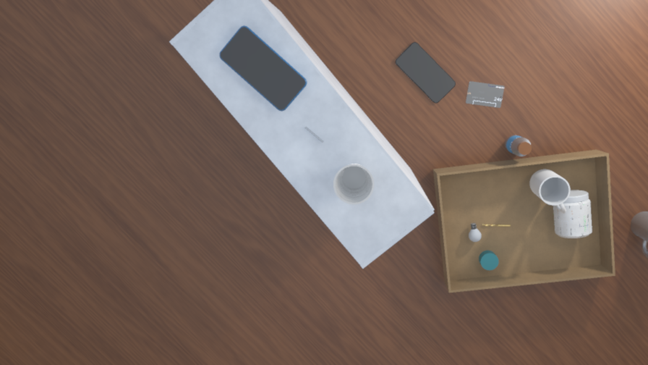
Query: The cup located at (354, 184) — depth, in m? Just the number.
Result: 1.01
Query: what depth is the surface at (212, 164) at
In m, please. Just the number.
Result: 1.51
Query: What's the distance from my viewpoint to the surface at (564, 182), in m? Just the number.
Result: 1.35
